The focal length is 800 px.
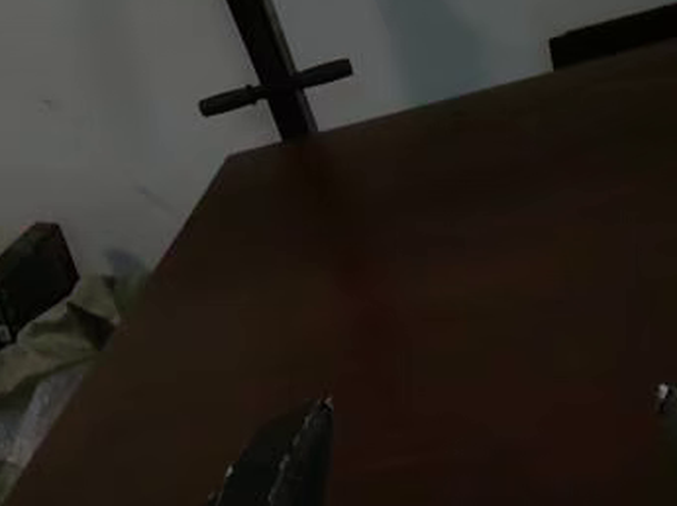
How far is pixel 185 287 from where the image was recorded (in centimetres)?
50.9

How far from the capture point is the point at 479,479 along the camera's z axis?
27.4 cm

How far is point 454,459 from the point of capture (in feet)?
0.941

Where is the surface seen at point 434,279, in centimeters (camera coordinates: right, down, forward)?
(4.9, 1.4, 40.8)

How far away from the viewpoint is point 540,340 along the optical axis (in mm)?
332

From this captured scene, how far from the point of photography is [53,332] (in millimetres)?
1072

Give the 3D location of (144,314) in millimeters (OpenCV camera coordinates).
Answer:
(-114, 38, 494)

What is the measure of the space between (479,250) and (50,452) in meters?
0.234

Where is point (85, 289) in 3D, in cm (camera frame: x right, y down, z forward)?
(-30.8, 4.7, 103.0)

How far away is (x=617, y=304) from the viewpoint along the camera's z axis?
13.18 inches

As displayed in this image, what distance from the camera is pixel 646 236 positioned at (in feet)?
1.225

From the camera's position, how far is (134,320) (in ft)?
1.611

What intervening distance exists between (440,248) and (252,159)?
11.22 inches

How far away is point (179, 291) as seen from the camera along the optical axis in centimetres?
50.6
